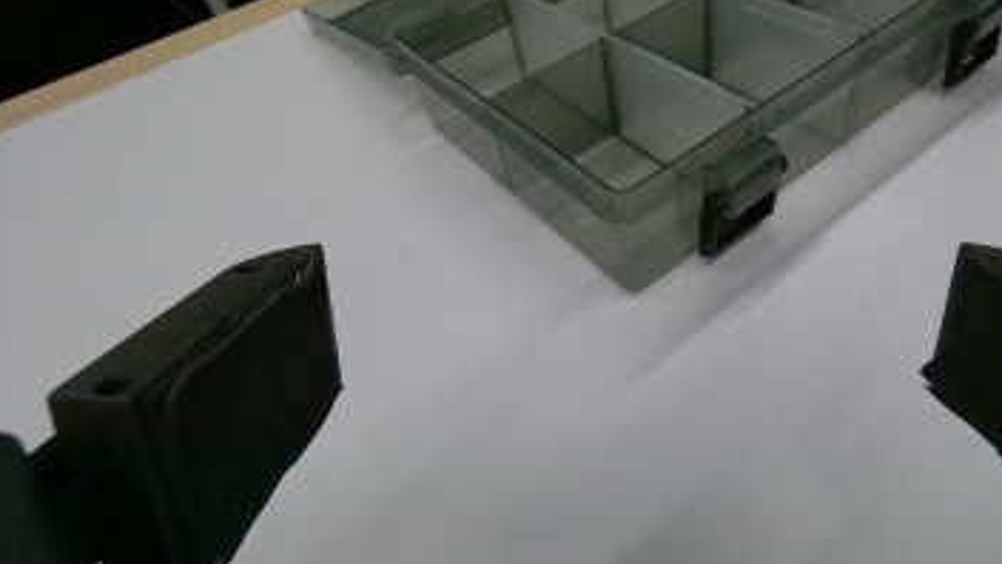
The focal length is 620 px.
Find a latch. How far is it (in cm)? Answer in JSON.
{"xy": [744, 178], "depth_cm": 16.5}
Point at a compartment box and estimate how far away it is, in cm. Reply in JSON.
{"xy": [653, 61], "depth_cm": 19.0}
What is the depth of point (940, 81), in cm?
22.8
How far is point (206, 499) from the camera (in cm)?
6.2
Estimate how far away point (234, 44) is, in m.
0.335
